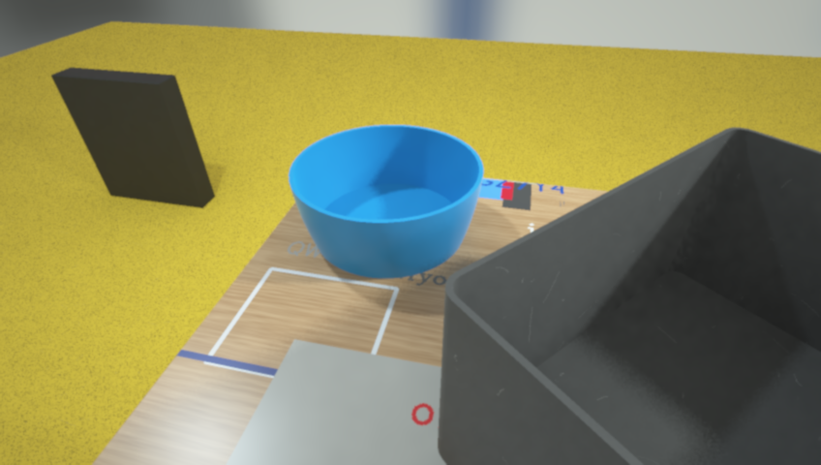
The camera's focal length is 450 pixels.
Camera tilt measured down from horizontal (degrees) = 38
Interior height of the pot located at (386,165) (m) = 0.051
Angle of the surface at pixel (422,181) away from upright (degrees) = 15
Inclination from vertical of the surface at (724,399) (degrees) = 90
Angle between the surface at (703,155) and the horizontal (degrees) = 90
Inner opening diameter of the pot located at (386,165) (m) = 0.134
